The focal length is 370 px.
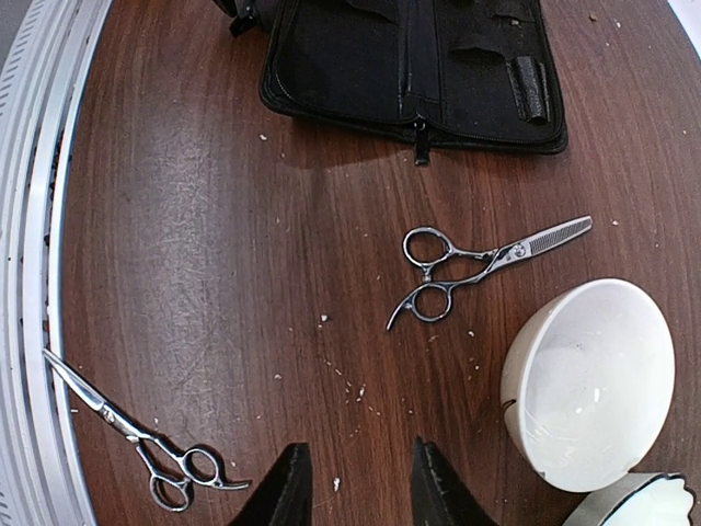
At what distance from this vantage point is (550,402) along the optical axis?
0.207 m

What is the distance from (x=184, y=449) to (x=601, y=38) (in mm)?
502

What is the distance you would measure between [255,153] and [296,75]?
0.185 ft

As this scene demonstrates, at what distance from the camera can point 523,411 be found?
0.150m

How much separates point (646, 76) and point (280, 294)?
1.357 ft

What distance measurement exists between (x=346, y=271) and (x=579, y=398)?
17.7 cm

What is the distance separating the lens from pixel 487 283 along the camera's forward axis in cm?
22.4

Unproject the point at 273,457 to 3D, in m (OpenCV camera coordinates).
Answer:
(-0.050, 0.118, 0.198)

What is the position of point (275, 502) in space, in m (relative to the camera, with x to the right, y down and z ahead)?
(-0.016, 0.049, 0.063)

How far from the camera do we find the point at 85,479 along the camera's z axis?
0.596 ft

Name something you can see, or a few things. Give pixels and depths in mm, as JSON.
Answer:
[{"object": "white bowl", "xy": [592, 378], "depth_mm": 204}]

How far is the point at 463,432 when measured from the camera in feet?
0.685

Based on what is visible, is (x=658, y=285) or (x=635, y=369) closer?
(x=635, y=369)

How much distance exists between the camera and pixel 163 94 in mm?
228

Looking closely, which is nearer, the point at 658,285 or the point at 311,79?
the point at 311,79

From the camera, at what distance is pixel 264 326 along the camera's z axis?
8.28 inches

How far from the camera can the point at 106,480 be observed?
7.24 inches

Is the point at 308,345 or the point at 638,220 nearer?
the point at 308,345
